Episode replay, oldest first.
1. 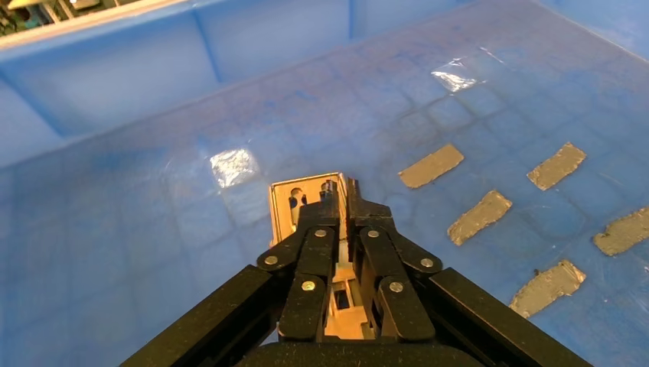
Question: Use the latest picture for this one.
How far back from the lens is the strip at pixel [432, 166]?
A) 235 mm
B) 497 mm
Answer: A) 235 mm

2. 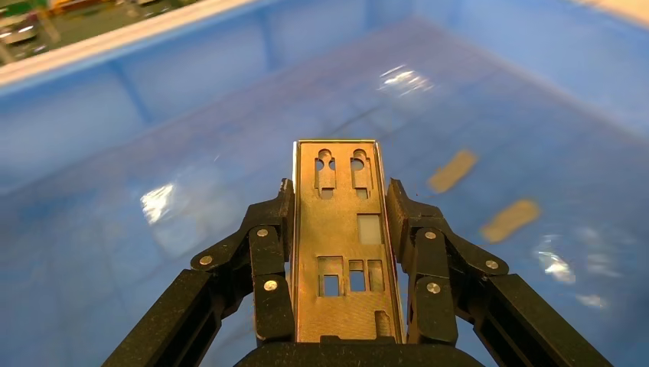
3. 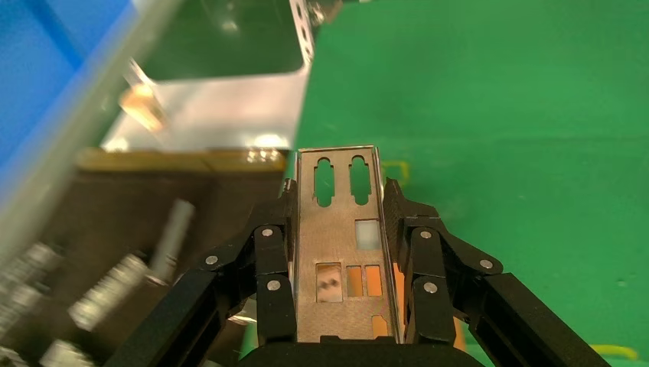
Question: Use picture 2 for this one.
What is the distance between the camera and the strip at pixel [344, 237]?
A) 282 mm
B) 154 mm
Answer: B) 154 mm

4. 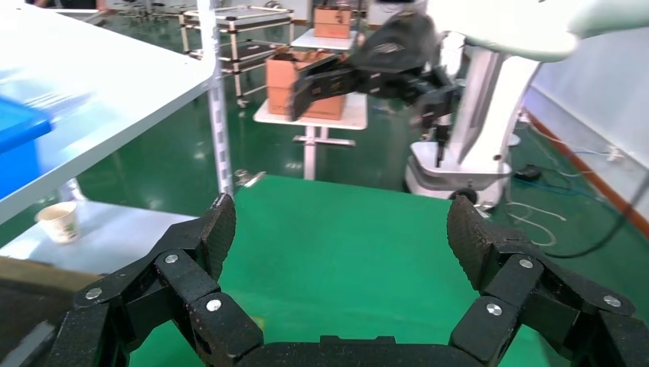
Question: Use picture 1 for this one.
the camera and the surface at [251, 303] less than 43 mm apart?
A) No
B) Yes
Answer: A) No

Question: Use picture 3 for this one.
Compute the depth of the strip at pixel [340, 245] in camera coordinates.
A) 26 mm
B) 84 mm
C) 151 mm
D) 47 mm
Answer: C) 151 mm

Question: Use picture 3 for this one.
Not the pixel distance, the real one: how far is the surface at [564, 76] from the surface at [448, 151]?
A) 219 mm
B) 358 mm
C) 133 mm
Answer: A) 219 mm

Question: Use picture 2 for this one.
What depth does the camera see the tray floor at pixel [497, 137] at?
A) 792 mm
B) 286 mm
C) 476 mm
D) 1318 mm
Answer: B) 286 mm

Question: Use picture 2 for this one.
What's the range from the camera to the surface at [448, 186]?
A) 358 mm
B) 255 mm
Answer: B) 255 mm

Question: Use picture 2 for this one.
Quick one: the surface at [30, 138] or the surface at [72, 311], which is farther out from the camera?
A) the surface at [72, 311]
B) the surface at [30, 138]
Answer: B) the surface at [30, 138]

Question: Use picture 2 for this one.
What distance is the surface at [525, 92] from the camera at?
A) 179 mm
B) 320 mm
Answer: B) 320 mm

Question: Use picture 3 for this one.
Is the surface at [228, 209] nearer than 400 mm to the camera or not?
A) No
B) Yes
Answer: A) No

